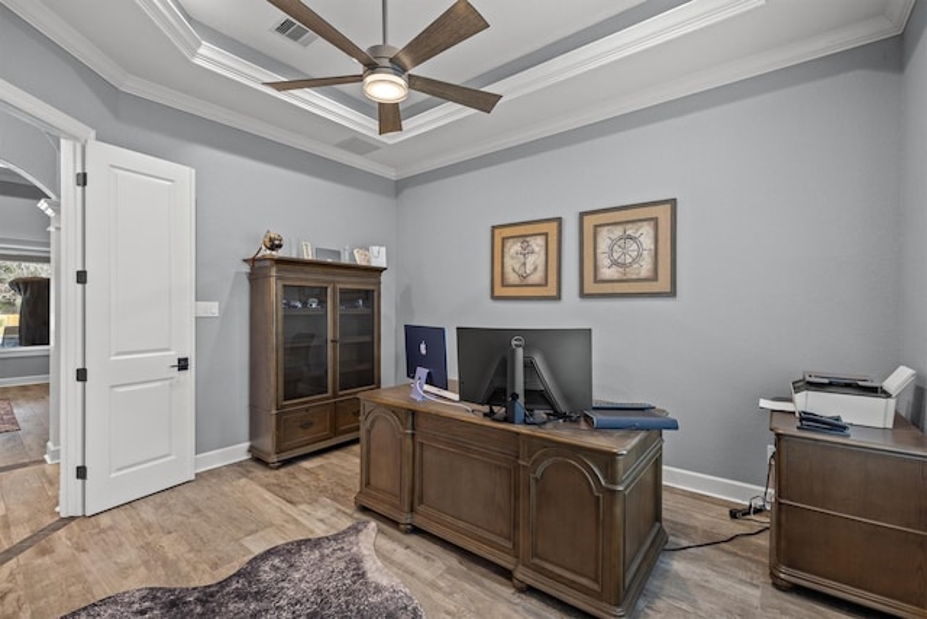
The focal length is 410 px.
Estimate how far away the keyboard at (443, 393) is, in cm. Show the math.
Edge pixels: (423, 388), (459, 398)
Actual span ≈ 22.9 cm
Apparent span = √((459 − 423)² + (398 − 388)²) = 37 px
Distance from the camera = focal length × actual span ÷ apparent span = 410 × 22.9 ÷ 37 = 253.8 cm
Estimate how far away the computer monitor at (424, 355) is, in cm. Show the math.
Edge pixels: (426, 325), (428, 384)
Actual span ≈ 35.7 cm
Apparent span = √((428 − 426)² + (384 − 325)²) = 59 px
Distance from the camera = focal length × actual span ÷ apparent span = 410 × 35.7 ÷ 59 = 248.1 cm
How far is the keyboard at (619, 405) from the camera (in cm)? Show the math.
Edge pixels: (591, 404), (655, 407)
Actual span ≈ 32.4 cm
Apparent span = √((655 − 591)² + (407 − 404)²) = 64 px
Distance from the camera = focal length × actual span ÷ apparent span = 410 × 32.4 ÷ 64 = 207.6 cm
